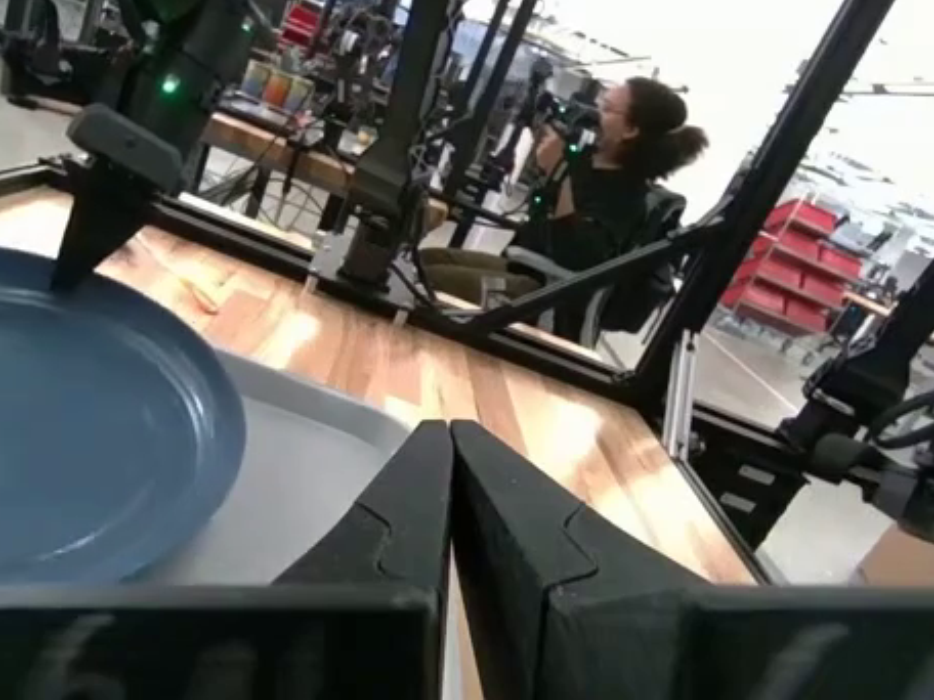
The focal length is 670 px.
Input: Is the strip of image to the left of the tray at (322, 441) narrower than the strip to its right?
Output: yes
Input: Which side of the frame, right or left, is free of the tray at (322, 441)?
Output: right
